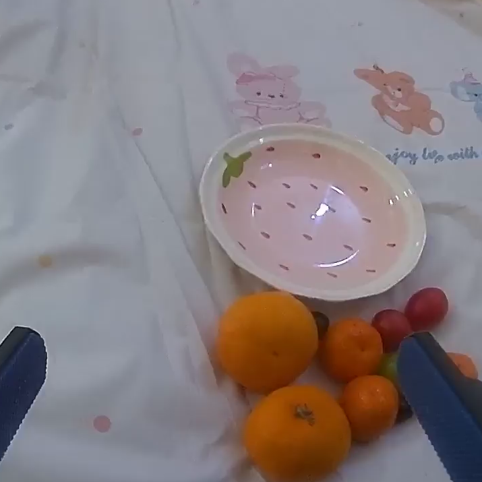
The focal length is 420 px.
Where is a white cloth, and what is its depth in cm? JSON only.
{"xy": [81, 105], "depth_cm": 40.6}
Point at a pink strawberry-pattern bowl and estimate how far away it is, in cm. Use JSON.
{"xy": [309, 209], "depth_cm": 36.9}
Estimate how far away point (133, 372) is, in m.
0.237
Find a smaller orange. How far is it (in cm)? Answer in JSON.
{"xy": [369, 400], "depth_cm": 22.3}
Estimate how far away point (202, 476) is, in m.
0.204
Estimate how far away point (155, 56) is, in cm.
47.8
